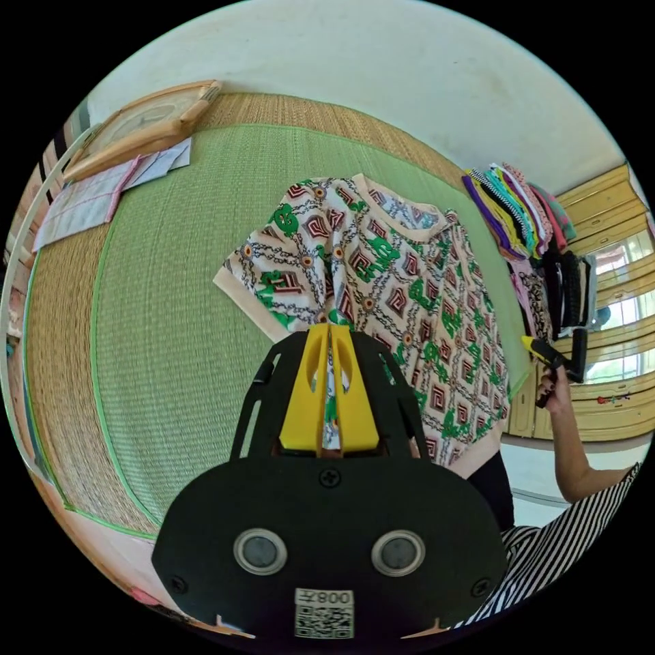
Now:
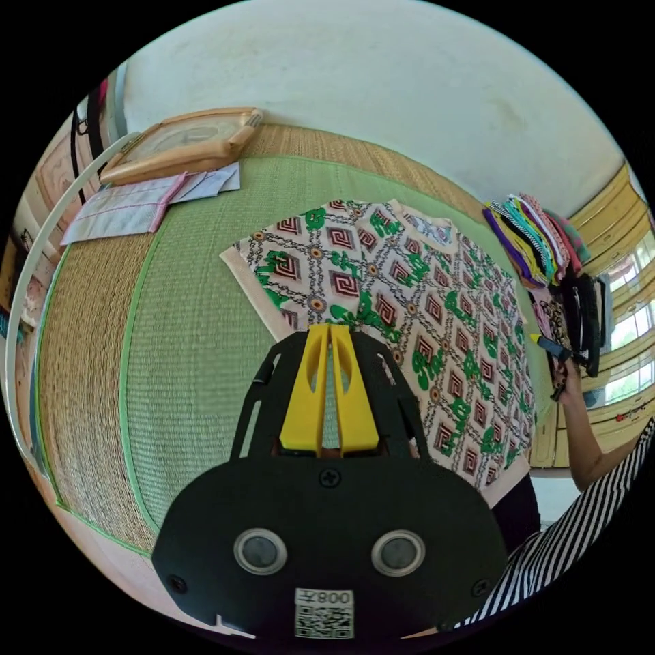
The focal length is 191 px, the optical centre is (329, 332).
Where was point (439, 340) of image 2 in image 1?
[399, 335]
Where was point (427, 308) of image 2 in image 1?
[389, 301]
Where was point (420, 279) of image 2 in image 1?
[386, 268]
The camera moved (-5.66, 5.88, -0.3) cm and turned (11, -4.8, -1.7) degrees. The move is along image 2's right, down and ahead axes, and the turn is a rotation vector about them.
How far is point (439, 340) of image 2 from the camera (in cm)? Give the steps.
Same point in image 1: (399, 335)
Lens distortion: too large to triangulate
Depth by eye ≈ 36.4 cm
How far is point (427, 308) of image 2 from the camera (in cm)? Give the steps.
Same point in image 1: (389, 301)
Lens distortion: too large to triangulate
Depth by eye ≈ 38.1 cm
